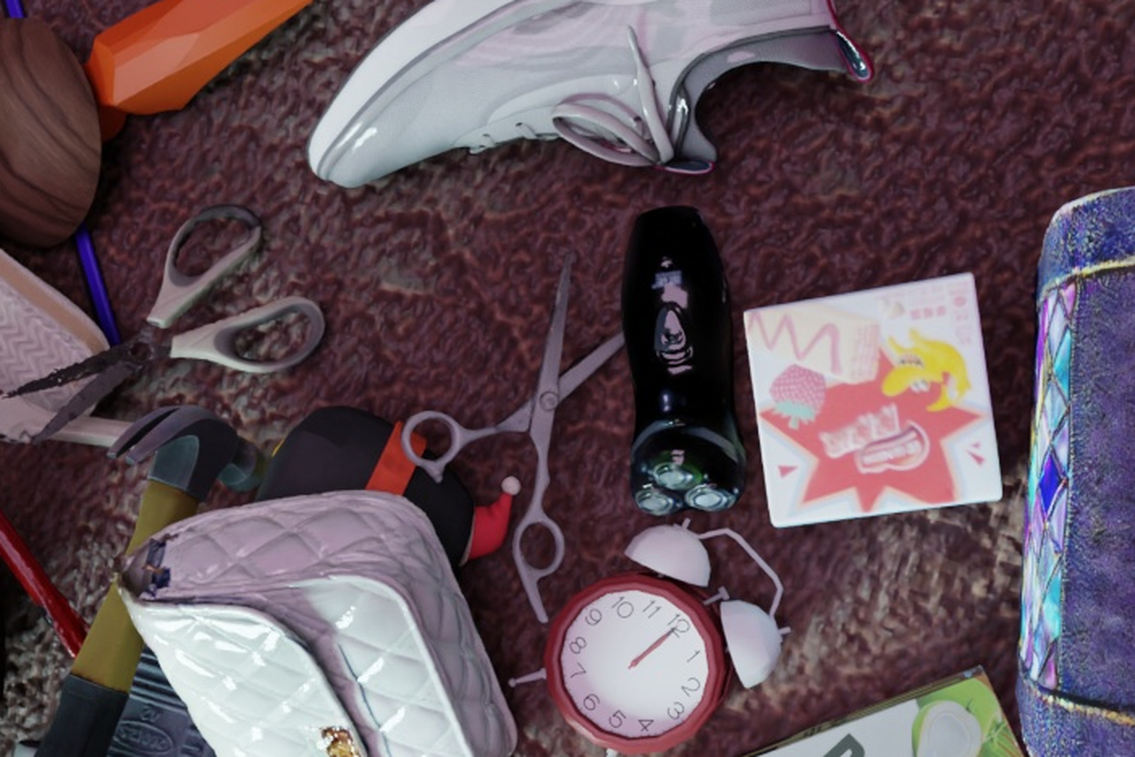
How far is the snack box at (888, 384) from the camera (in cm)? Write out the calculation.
Edges: (756, 416), (989, 386)
True size across the line of sight ~ 10.1 cm
Size in the image = sqrt((989 - 756)**2 + (416 - 386)**2) = 235 px
Focal length ~ 1480 px
Depth = focal length * true size / size in the image = 1480 * 10.1 / 235 = 63.6 cm
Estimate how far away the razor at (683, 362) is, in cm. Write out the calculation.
Edges: (675, 207), (689, 510)
True size across the line of sight ~ 13.8 cm
Size in the image = sqrt((689 - 675)**2 + (510 - 207)**2) = 303 px
Depth = focal length * true size / size in the image = 1480 * 13.8 / 303 = 67.4 cm
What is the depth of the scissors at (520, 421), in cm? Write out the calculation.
Edges: (572, 264), (399, 445)
True size across the line of sight ~ 11.7 cm
Size in the image = sqrt((572 - 399)**2 + (445 - 264)**2) = 250 px
Depth = focal length * true size / size in the image = 1480 * 11.7 / 250 = 69.3 cm
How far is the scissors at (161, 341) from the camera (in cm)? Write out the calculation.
Edges: (1, 399), (259, 219)
True size across the line of sight ~ 15.8 cm
Size in the image = sqrt((259 - 1)**2 + (399 - 219)**2) = 315 px
Depth = focal length * true size / size in the image = 1480 * 15.8 / 315 = 74.2 cm
